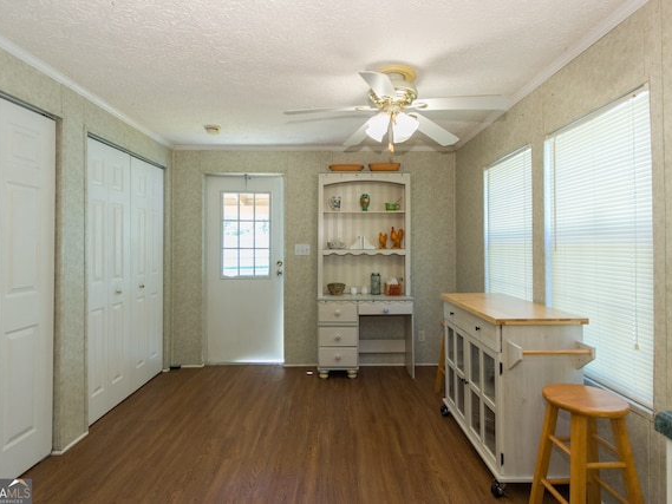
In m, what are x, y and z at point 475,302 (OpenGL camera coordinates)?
(0.93, -0.34, -2.29)

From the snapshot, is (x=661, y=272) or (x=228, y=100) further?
(x=228, y=100)

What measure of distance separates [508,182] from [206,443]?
2942 mm

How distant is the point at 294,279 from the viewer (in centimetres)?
382

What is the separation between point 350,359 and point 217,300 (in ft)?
5.40

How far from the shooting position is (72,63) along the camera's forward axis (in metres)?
2.06

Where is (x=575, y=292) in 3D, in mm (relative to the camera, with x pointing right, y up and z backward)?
(1373, -229, -1980)

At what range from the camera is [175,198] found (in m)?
3.78

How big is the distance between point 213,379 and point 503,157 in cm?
337

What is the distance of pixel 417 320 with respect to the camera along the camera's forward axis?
12.6 feet

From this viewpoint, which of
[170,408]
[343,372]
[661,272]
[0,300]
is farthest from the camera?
[343,372]

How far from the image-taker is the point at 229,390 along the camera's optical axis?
3218mm

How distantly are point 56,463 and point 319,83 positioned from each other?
115 inches

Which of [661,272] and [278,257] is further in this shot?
[278,257]

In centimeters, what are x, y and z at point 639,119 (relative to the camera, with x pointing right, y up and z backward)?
(135, 59, -154)

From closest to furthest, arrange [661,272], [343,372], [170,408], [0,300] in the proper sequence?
[661,272] < [0,300] < [170,408] < [343,372]

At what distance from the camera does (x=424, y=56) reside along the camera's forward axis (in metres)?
1.99

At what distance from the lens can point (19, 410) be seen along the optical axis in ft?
6.44

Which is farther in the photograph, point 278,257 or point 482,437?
point 278,257

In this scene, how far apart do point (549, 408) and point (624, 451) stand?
278 mm

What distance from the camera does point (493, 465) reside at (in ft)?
6.14

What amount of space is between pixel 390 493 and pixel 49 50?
3080 millimetres

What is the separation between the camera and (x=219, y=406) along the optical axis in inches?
113
